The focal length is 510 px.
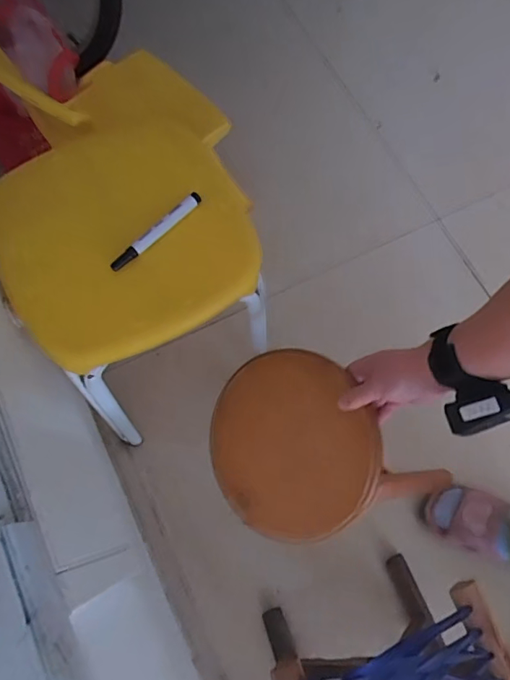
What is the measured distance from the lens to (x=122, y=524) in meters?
0.65

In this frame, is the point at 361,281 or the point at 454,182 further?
the point at 454,182

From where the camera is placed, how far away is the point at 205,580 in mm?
879

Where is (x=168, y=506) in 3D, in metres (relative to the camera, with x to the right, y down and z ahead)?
(-0.156, 0.301, 0.914)

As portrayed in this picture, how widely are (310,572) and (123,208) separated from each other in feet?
2.35

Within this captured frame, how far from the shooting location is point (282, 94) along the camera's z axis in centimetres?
159.2

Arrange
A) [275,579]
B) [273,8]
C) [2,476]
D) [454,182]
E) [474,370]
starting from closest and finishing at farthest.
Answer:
[2,476] < [474,370] < [275,579] < [273,8] < [454,182]

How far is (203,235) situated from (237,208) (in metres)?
0.05

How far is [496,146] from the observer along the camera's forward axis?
1768 mm

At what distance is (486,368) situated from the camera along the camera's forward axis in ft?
1.47

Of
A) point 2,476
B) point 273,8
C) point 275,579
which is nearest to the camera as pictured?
point 2,476

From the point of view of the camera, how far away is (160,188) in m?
0.59

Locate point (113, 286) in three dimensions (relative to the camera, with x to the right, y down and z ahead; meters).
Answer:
(-0.154, -0.059, 0.550)

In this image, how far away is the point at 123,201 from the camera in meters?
0.58

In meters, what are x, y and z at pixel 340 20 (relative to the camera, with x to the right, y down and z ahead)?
(0.219, -0.816, 1.291)

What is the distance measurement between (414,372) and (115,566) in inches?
14.84

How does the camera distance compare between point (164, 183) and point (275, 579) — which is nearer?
point (164, 183)

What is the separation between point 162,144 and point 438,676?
0.70m

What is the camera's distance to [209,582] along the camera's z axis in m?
0.88

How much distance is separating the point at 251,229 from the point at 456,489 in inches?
24.43

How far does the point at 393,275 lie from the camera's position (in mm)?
1086

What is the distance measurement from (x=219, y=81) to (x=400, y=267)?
0.88 m
